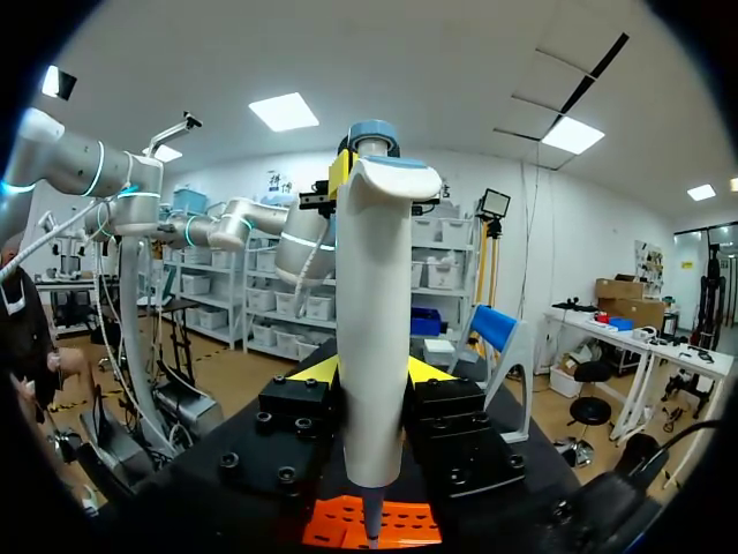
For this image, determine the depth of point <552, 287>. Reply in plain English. Its depth is about 2.5 m.
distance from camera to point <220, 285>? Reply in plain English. About 3.0 m.
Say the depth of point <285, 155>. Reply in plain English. Roughly 3.0 m.
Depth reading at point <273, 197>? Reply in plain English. Roughly 3.0 m from the viewpoint.
